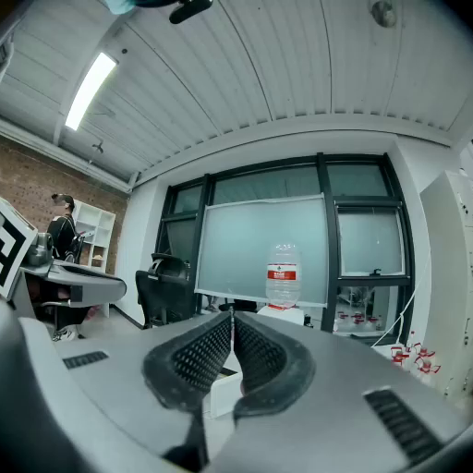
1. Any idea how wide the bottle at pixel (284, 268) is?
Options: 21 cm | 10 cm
21 cm
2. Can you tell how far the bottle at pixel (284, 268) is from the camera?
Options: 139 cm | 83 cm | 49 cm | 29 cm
83 cm
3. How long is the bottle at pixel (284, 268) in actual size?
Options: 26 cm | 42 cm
42 cm
